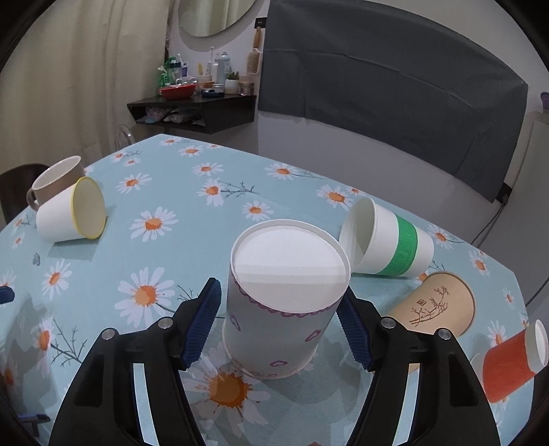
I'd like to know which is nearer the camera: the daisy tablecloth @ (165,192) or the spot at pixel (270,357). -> the spot at pixel (270,357)
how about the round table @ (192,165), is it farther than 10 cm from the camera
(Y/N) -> Y
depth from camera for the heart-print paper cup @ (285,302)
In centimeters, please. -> around 7.5 cm
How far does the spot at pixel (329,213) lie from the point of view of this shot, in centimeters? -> around 28.0 cm
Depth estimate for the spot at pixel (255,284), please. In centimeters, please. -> around 7.9 cm
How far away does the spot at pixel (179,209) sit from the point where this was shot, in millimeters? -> around 249 mm
